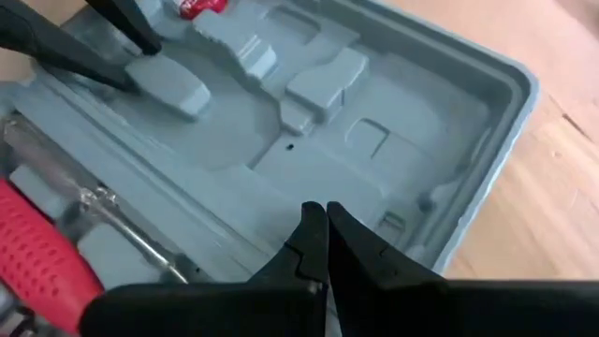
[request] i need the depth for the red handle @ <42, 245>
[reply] Estimated at 11.5 centimeters.
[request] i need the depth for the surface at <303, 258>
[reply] Estimated at 6.7 centimeters.
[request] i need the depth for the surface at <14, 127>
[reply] Estimated at 13.8 centimeters.
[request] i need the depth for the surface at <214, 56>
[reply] Estimated at 15.2 centimeters.
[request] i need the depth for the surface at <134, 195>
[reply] Estimated at 11.8 centimeters.
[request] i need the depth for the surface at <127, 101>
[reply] Estimated at 14.9 centimeters.
